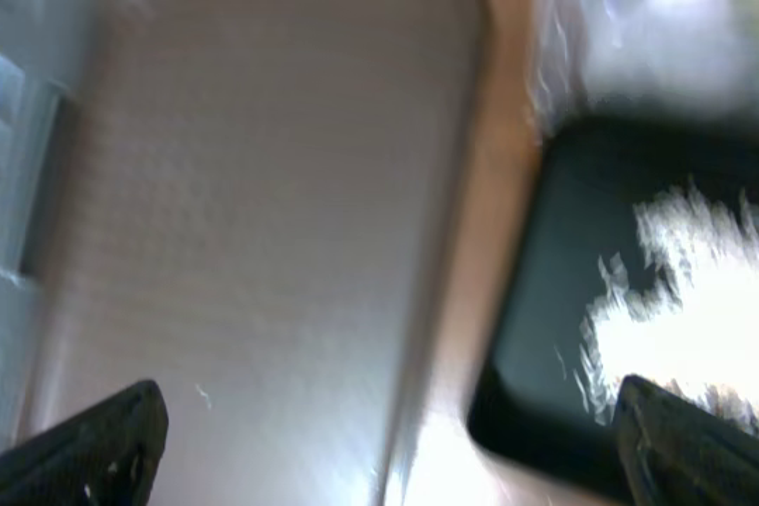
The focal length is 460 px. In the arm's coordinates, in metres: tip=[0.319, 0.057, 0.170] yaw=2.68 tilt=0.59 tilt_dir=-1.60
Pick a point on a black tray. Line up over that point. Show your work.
Black tray: at (617, 160)
Spot straight below the gripper: (464, 340)
Gap right in the picture ≈ 0.084 m
Gap up in the picture ≈ 0.100 m
Picture right, in the arm's axes = (cos(yaw), sin(yaw)) = (cos(2.68), sin(2.68)) = (-0.895, 0.445)
Picture up, in the arm's axes = (-sin(yaw), cos(yaw)) = (-0.445, -0.895)
Move = gap right · picture right + gap up · picture up = 0.084 · (-0.895, 0.445) + 0.100 · (-0.445, -0.895) = (-0.120, -0.052) m
New position = tip + move = (0.319, 0.057) + (-0.120, -0.052) = (0.199, 0.005) m
Distance to move = √((-0.120)² + (-0.052)²) = 0.131 m
Already lined up (within 0.02 m)? 0.131 ≥ 0.02, so no
